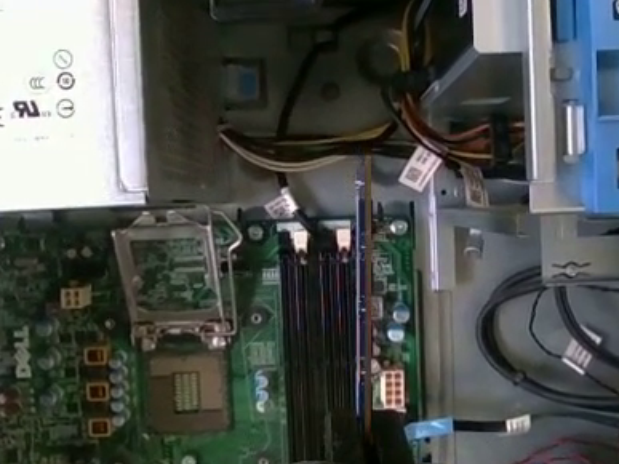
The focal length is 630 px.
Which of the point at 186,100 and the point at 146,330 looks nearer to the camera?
the point at 186,100

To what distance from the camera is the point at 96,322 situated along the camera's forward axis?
0.324 m

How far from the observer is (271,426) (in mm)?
324

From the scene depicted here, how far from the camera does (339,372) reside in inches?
12.45

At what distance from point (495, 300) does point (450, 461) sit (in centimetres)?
9.2

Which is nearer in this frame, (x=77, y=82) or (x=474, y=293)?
(x=77, y=82)

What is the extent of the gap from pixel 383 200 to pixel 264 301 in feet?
0.261

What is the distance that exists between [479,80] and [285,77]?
13.9 cm

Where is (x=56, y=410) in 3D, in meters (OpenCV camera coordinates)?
(-0.130, 0.092, 0.327)

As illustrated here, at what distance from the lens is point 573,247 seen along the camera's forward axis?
27.3cm

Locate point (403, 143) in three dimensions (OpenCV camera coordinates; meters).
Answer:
(0.047, -0.044, 0.314)

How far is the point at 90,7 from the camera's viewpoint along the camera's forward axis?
17.5cm

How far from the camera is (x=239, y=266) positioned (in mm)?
320

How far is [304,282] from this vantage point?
314 millimetres

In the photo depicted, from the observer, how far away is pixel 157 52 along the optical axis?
19.3 cm

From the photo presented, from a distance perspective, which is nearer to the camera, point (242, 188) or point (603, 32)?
point (603, 32)

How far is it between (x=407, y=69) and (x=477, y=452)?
0.669 ft

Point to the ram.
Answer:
[367, 308]
